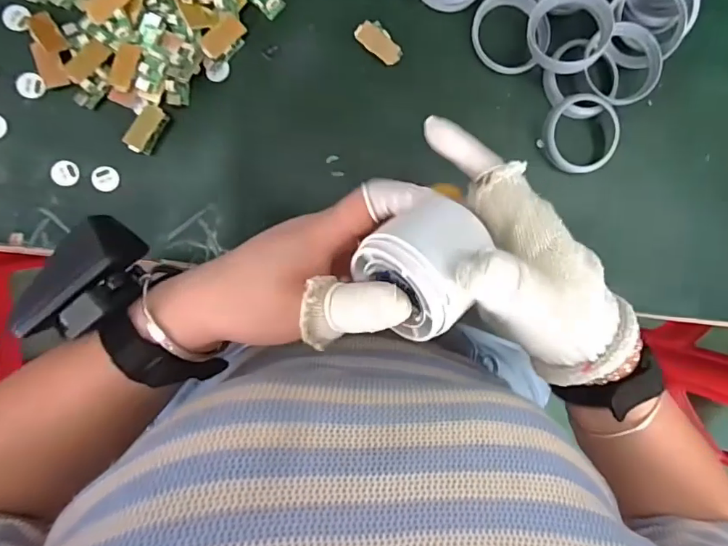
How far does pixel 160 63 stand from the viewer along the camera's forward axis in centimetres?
36.0

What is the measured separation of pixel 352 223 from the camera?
0.259m

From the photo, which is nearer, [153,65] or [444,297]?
[444,297]

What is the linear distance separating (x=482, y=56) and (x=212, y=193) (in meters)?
0.231

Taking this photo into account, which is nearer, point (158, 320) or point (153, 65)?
point (158, 320)

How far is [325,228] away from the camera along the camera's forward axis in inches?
10.28

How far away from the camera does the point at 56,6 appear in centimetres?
36.9

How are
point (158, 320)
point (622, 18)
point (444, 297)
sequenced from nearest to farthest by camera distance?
point (444, 297) → point (158, 320) → point (622, 18)

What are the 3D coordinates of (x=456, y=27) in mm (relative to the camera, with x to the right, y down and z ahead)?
(72, -185, 362)

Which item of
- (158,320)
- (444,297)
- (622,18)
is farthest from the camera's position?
(622,18)

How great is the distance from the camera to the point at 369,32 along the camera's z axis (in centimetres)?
36.0

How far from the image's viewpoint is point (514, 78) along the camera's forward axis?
36.8 centimetres

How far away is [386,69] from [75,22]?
0.702 feet

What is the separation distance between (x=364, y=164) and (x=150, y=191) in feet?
0.505

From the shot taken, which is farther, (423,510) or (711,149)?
(711,149)

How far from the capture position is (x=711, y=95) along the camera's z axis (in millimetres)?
372

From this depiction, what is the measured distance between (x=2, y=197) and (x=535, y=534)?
39.1cm

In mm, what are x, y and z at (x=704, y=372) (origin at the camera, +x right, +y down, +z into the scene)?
(710, 208, 925)

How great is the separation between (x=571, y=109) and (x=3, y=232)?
1.353 feet

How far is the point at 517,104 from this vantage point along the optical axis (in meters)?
0.371

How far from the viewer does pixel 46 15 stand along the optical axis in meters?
0.369

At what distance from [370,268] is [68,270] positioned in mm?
153

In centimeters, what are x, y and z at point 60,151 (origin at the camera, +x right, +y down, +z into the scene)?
(-20.5, -8.4, 37.1)
